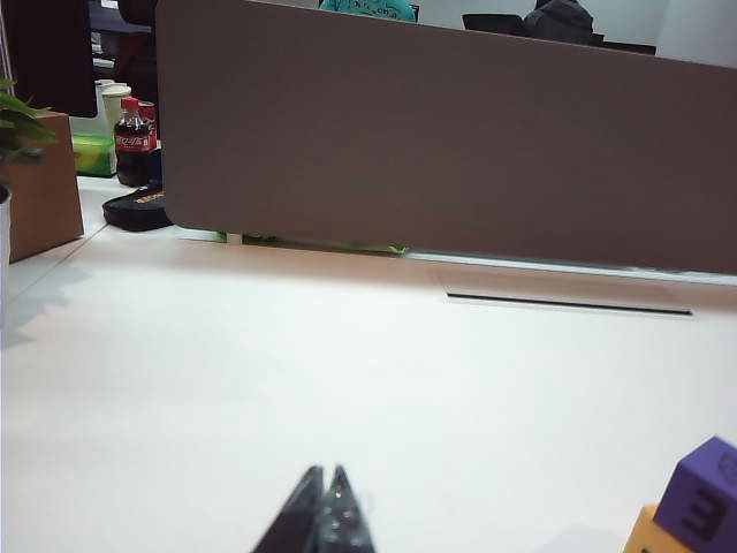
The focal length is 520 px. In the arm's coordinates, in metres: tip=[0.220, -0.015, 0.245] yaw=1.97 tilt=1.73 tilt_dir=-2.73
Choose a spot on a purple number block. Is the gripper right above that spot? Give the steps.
Purple number block: pixel (697, 512)
Going straight down, the gripper lands: below the image
Gap right in the image ~ 0.216 m
Gap up in the image ~ 0.176 m
Image right, in the arm's axes = (cos(yaw), sin(yaw)) = (cos(1.97), sin(1.97)) = (-0.389, 0.921)
Image up, in the arm's axes = (-sin(yaw), cos(yaw)) = (-0.921, -0.389)
Move = gap right * image right + gap up * image up = 0.216 * (-0.389, 0.921) + 0.176 * (-0.921, -0.389) = (-0.246, 0.130) m
Target = tip + move = (0.220, -0.015) + (-0.246, 0.130) = (-0.026, 0.115) m
Length of the move = sqrt((-0.246)**2 + 0.130**2) = 0.278 m
Lined up (within 0.02 m)? 0.278 >= 0.02, so no
